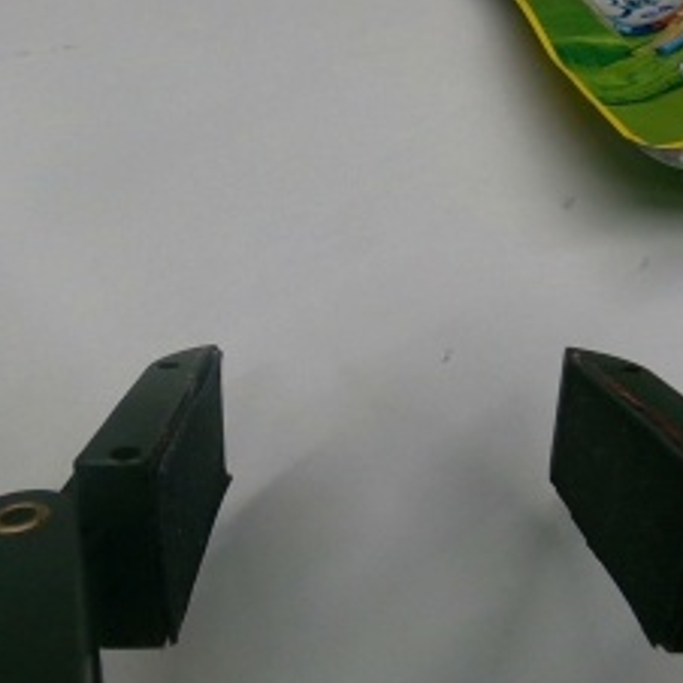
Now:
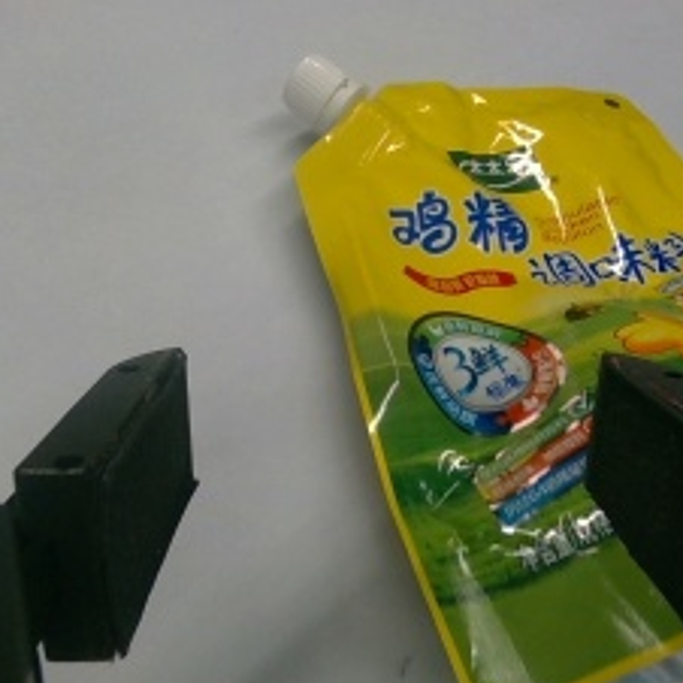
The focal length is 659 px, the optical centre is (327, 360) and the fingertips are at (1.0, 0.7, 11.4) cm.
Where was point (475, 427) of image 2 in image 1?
[632, 32]
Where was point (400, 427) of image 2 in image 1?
[561, 20]
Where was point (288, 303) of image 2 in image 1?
out of view
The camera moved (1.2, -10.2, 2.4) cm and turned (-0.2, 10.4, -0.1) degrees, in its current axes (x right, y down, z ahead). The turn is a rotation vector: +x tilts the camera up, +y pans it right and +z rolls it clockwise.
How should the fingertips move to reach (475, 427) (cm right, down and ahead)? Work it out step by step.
Same point in image 1: (632, 32)
Lens distortion: small
Corrected for the turn = (632, 32) rotated by (0.2, -10.4, 0.1) degrees = (498, 50)
Parallax in y = 50 - 427 = -377 px
Pixels from centre = 50 - 360 = -310 px
Depth = (focal length × move down - pixels from centre × move ahead) / parallax = (659 × (-10.2) - (-310) × 2.4) / (-377) = (-6721.8 - (-744)) / (-377) = -5977.8 / (-377) = 15.9 cm
Right of the camera = (x - centre x) × depth / focal length = (475 - 327) × 15.9 / 659 = 3.6 cm
Down from the camera = (y - centre y) × depth / focal length = (427 - 360) × 15.9 / 659 = 1.6 cm
Offset = (right, down, depth) - fingertips = (3.6, 1.6, 15.9) - (1.0, 0.7, 11.4) = (2.6, 0.9, 4.5) cm
Would the fingertips close on that exact spot? no
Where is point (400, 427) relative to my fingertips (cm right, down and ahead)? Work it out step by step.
Same point in image 1: (561, 20)
Lens distortion: small
Corrected for the turn = (561, 20) rotated by (0.2, -10.4, 0.1) degrees = (434, 33)
Parallax in y = 33 - 427 = -394 px
Pixels from centre = 33 - 360 = -327 px
Depth = (focal length × move down - pixels from centre × move ahead) / parallax = (659 × (-10.2) - (-327) × 2.4) / (-394) = (-6721.8 - (-784.8)) / (-394) = -5937 / (-394) = 15.1 cm
Right of the camera = (x - centre x) × depth / focal length = (400 - 327) × 15.1 / 659 = 1.7 cm
Down from the camera = (y - centre y) × depth / focal length = (427 - 360) × 15.1 / 659 = 1.5 cm
Offset = (right, down, depth) - fingertips = (1.7, 1.5, 15.1) - (1.0, 0.7, 11.4) = (0.7, 0.8, 3.7) cm
Would the fingertips close on that exact spot? no
